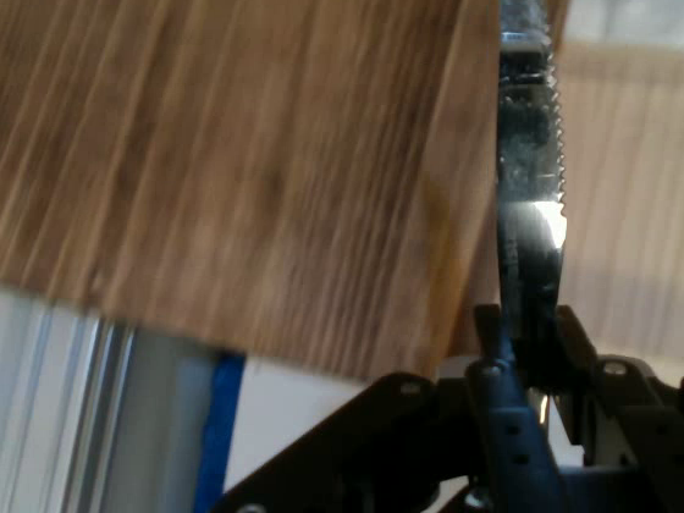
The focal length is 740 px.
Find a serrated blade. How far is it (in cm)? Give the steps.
Pixel: (530, 182)
Edge pixels: (497, 144), (561, 144)
Apparent size = 561 - 497 = 64 px
Physical size ~ 1.4 cm
Depth = focal length * physical size / apparent size = 740 * 1.4 / 64 = 16.2 cm
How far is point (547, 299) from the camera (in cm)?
17.2
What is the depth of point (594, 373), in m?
0.138
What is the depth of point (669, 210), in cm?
45.2
